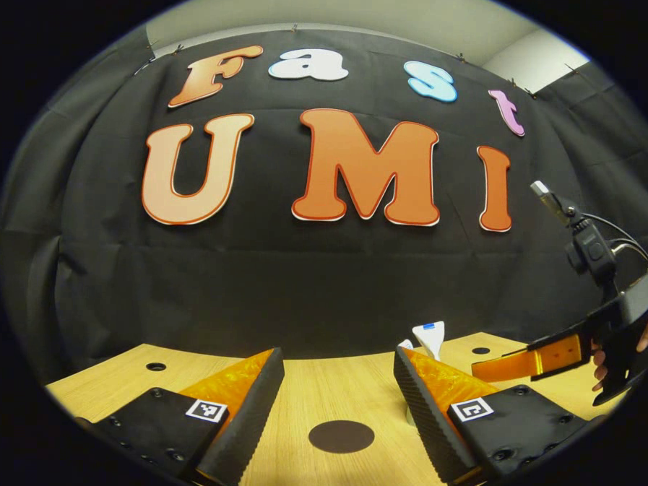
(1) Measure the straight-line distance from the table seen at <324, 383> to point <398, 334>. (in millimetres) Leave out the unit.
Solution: 256
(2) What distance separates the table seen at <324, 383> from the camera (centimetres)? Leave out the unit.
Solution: 43.4
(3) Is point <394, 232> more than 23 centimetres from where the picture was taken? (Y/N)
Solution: Y
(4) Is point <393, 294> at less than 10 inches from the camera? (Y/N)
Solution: N
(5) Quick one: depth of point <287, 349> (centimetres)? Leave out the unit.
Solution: 52.0
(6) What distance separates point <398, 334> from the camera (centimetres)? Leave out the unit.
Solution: 56.3
